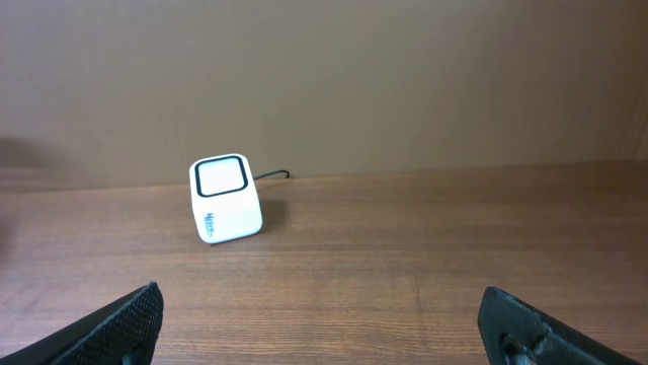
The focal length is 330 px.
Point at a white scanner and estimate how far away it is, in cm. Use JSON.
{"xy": [226, 206], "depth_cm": 44.8}
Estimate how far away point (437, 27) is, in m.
0.50
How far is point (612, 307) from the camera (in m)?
0.31
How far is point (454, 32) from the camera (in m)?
0.50
